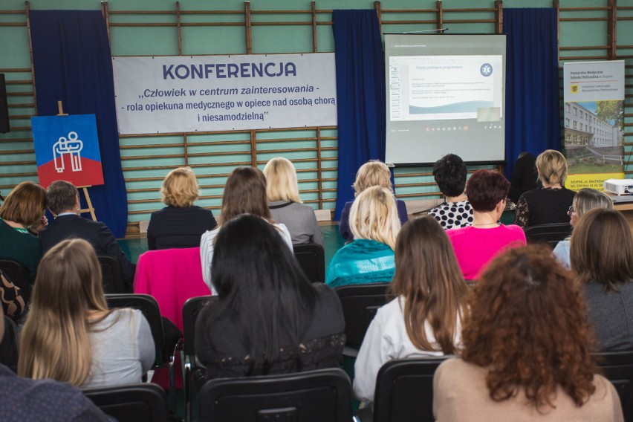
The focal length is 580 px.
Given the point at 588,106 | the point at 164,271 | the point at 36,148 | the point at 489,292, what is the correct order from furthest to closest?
the point at 588,106 → the point at 36,148 → the point at 164,271 → the point at 489,292

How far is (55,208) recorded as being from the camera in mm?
3625

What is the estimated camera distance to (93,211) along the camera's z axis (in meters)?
8.05

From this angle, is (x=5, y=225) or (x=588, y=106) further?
(x=588, y=106)

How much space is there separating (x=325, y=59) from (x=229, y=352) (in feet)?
23.8

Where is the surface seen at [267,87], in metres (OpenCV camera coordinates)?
(-0.72, -1.79, 8.39)

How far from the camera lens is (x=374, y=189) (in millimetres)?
2887

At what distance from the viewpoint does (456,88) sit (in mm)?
8711

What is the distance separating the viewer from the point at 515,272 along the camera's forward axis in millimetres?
1181

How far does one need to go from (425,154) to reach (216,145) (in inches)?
124

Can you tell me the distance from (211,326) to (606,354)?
1.17m

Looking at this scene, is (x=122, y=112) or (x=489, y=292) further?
(x=122, y=112)

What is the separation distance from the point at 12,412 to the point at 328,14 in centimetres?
840

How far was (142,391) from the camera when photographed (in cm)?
156

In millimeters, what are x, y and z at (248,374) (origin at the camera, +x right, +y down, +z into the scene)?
(-212, 508, 1808)

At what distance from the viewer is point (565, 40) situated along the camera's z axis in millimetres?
9359

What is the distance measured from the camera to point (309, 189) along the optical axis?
895 cm

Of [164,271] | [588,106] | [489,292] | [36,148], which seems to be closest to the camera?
[489,292]

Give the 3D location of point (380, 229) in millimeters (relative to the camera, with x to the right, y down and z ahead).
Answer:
(311, 89, 2834)

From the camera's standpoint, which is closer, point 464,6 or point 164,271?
point 164,271

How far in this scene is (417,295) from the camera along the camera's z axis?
1.88m

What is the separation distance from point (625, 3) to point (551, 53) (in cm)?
156

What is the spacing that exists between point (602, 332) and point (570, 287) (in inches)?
37.5
